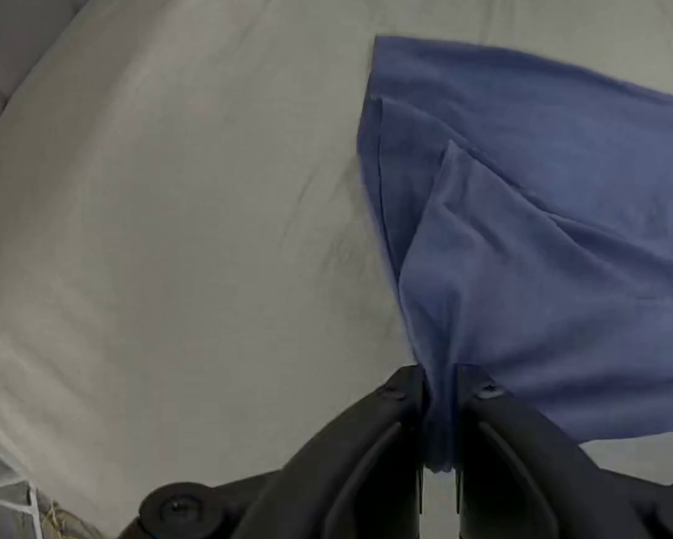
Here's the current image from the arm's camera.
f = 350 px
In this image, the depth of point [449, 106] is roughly 9.3 in.
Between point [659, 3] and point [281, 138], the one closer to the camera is point [281, 138].
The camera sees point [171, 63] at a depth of 10.7 in.
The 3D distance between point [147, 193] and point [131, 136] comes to 2.5 in.
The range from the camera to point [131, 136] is 9.9 in.
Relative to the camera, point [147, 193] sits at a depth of 9.2 in.
